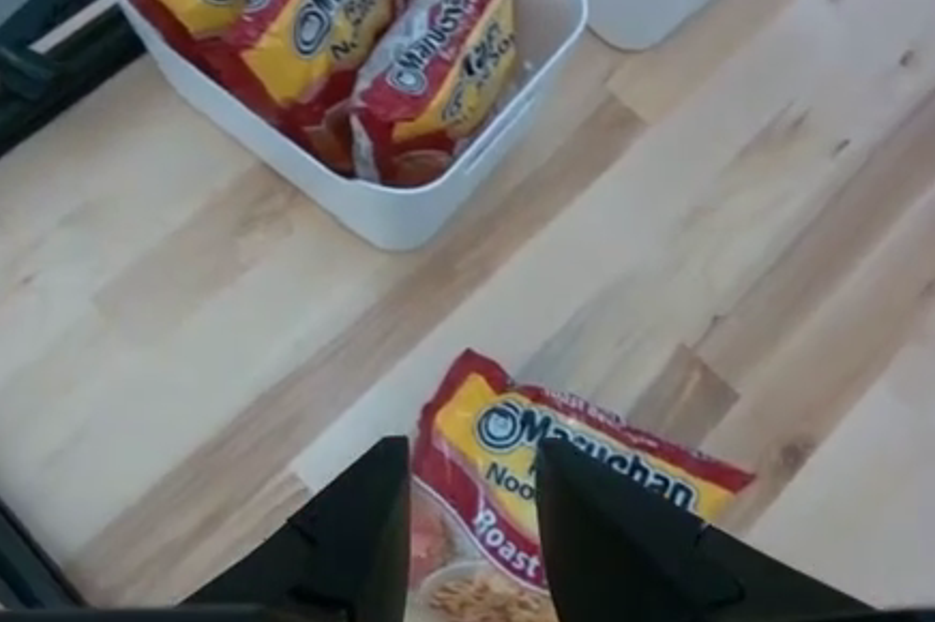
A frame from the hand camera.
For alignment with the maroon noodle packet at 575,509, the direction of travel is right.
